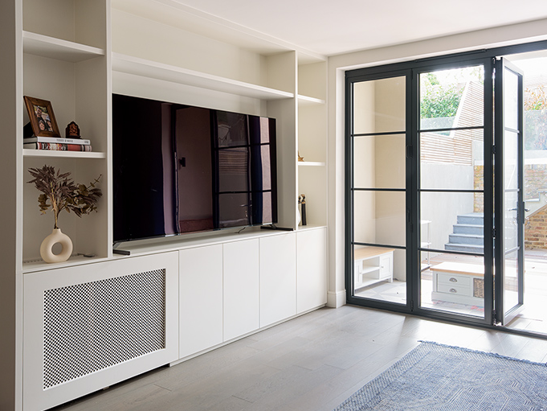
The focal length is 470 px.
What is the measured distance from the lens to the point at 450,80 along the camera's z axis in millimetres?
4114

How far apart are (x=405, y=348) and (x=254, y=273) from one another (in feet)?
4.29

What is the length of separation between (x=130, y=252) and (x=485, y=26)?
3.20 m

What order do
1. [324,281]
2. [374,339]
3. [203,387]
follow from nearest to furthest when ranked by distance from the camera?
1. [203,387]
2. [374,339]
3. [324,281]

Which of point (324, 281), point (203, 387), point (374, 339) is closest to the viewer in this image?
point (203, 387)

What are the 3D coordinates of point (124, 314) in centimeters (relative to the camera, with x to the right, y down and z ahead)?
(-92, 67, 303)

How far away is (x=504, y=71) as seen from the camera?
384 centimetres

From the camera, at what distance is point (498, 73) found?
3848 millimetres

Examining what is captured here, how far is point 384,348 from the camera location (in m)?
3.52

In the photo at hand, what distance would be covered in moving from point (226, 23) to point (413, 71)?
70.0 inches

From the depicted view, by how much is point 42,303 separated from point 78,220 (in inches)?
26.3

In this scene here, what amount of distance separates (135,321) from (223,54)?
232 centimetres

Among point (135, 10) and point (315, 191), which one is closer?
point (135, 10)

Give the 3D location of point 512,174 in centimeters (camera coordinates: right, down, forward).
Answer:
(212, -27, 405)

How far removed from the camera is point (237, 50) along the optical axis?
13.9 feet

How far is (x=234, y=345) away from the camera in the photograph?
12.1 feet

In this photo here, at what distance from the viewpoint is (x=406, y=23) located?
3.63m

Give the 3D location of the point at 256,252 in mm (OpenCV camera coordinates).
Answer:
(-130, 385, 3900)

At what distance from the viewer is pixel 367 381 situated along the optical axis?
2954mm

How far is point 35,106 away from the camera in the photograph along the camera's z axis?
2.76 metres

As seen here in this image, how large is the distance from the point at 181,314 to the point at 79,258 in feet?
2.56

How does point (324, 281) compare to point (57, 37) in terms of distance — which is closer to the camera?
point (57, 37)

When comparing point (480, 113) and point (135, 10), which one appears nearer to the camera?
point (135, 10)
